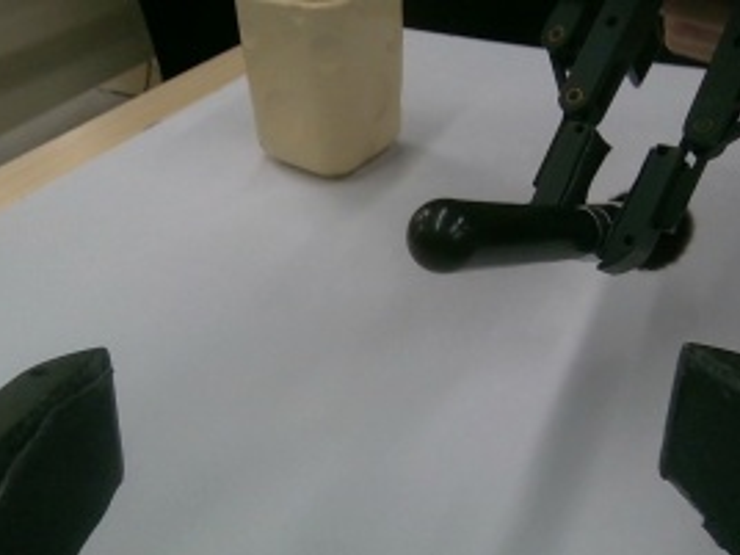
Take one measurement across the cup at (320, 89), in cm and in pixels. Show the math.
Actual size ≈ 9.5 cm
Opposite edges: (249, 89), (398, 89)
Size in pixels = 398 − 249 = 149 px
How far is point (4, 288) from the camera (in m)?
0.336
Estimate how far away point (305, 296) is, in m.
0.314
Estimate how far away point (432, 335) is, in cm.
28.8
